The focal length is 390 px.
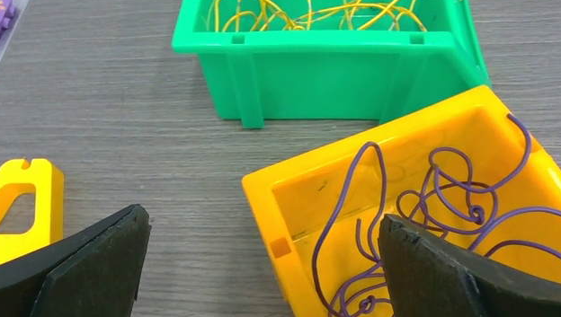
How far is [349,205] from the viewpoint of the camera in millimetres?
212

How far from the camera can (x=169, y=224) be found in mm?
236

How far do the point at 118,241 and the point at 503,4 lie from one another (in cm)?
33.4

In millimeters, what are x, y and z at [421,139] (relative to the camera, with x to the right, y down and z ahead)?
(63, -8, 176)

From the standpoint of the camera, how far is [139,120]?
0.278 m

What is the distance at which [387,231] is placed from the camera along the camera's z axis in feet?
0.460

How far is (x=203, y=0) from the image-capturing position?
223mm

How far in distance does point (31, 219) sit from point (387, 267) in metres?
0.224

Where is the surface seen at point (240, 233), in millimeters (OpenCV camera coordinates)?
(-24, 45, 231)

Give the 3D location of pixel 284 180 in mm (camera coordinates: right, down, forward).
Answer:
(2, 9, 159)

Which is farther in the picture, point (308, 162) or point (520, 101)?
point (520, 101)

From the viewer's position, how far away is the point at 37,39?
0.330m

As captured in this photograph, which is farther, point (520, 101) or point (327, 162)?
point (520, 101)

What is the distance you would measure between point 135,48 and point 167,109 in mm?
73

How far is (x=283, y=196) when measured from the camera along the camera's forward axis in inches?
6.56

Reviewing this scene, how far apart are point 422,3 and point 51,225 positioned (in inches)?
11.31

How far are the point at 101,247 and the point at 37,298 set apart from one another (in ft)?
0.098

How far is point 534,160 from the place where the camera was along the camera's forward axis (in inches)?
6.24

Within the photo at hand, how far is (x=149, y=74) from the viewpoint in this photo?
0.300 metres

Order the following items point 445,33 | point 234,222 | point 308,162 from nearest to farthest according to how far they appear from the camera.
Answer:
point 308,162, point 445,33, point 234,222

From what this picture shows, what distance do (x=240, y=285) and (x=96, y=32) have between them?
0.819ft

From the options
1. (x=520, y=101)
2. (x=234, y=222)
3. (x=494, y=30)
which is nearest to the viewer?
(x=234, y=222)
